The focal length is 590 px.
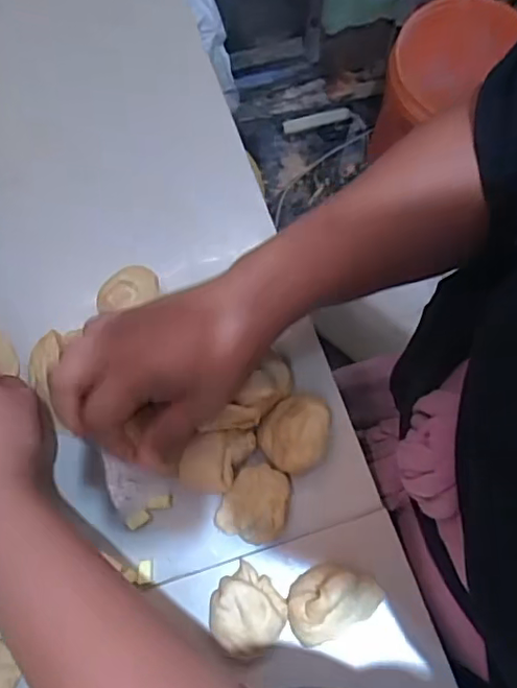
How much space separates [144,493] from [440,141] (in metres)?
0.287

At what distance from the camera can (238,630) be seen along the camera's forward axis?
0.344m

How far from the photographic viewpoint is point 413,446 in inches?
13.60

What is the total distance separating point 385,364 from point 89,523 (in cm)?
44.7

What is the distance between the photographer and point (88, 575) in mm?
275

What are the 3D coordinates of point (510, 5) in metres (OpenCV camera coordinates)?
(0.509, -0.667, 1.356)

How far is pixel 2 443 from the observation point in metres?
0.309

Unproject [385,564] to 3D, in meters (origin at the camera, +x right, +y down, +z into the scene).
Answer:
(0.085, 0.153, 0.382)

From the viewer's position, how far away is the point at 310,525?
0.388 metres

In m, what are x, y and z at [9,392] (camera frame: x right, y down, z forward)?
(-0.148, 0.032, 0.339)

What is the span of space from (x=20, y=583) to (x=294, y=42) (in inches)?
58.24

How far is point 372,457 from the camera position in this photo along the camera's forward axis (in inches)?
17.65

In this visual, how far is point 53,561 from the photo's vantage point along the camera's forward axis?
0.274 m

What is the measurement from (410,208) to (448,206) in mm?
22

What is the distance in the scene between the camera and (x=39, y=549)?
0.276m

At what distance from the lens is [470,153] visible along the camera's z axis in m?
0.357

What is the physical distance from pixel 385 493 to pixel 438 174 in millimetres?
213

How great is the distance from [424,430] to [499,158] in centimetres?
15.5
